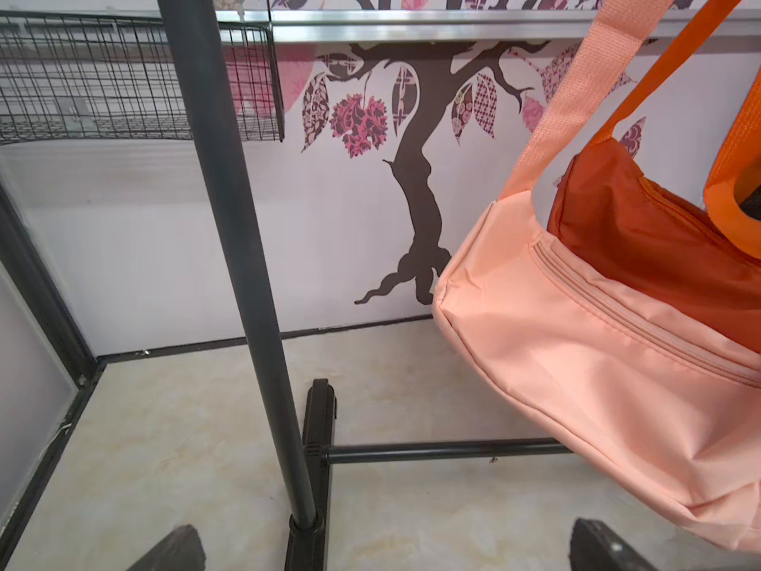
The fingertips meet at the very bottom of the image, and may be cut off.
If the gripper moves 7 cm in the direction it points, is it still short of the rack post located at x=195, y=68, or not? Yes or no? yes
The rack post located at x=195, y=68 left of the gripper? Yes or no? yes
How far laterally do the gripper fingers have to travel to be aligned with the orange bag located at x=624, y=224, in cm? 20.1 cm to the right, more or less.
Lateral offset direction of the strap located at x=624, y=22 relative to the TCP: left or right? Easy: right.
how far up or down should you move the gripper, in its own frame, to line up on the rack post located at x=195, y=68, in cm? Shift 10.8 cm up.
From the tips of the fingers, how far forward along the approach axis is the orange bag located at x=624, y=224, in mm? Approx. 259 mm.
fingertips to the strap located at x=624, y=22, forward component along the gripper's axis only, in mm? 208 mm along the approach axis.
